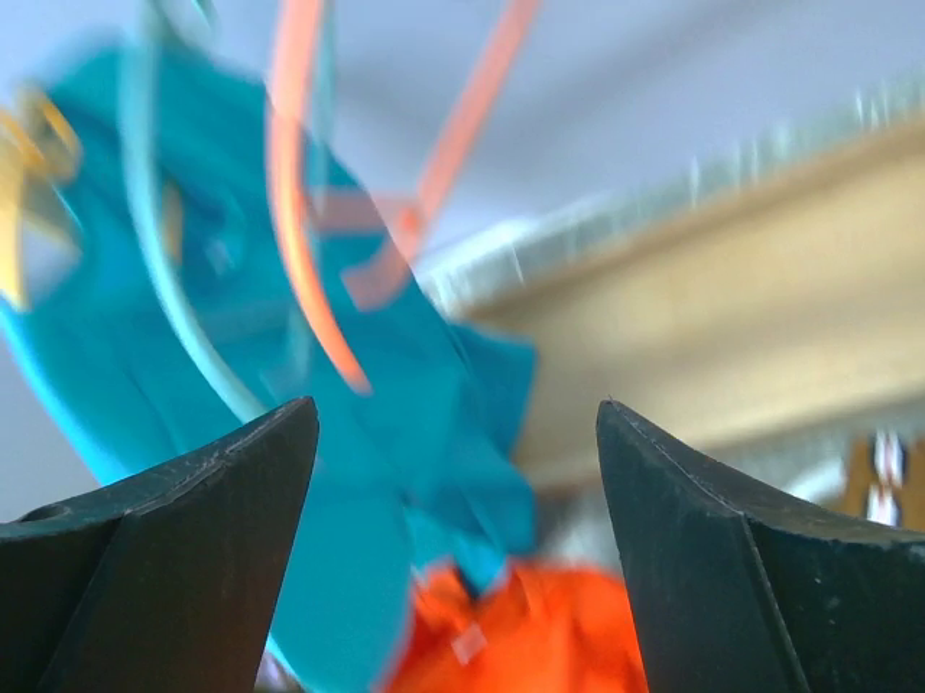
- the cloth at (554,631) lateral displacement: right 0.067 m
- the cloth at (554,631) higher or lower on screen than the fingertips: lower
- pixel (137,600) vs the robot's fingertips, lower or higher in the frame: lower
